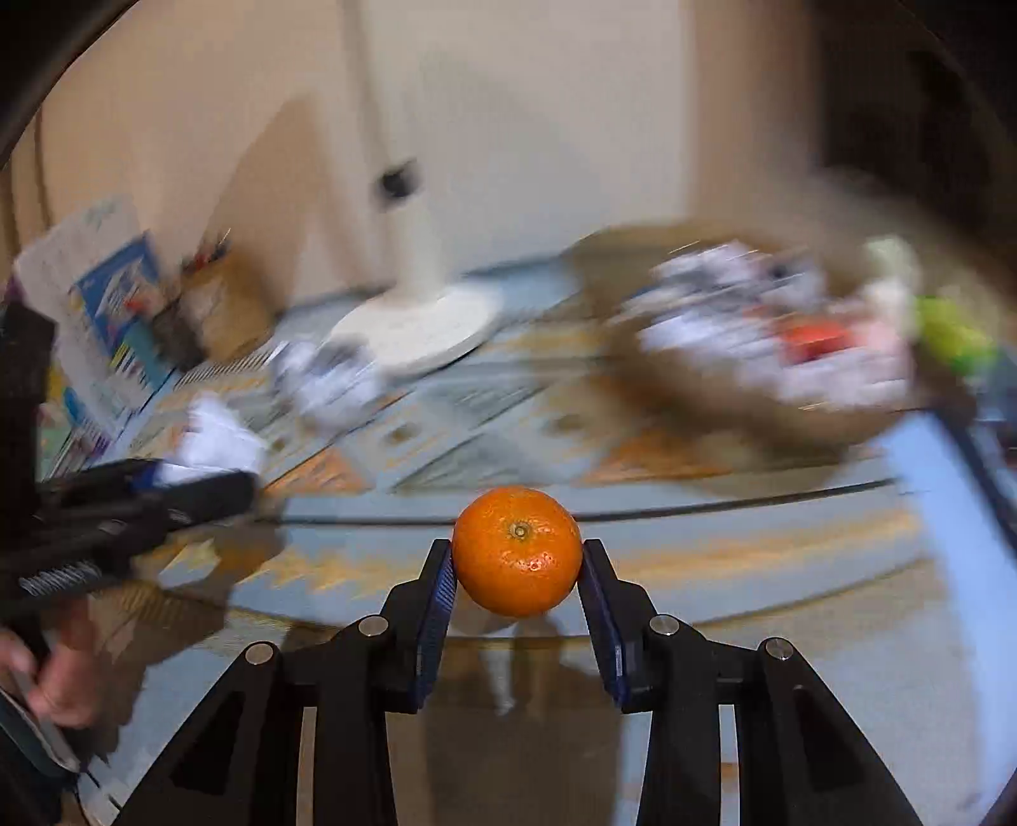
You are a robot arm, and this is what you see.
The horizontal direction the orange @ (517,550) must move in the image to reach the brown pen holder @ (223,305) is left.
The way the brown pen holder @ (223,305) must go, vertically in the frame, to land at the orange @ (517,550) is down.
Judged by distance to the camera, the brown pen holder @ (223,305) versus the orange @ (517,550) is farther.
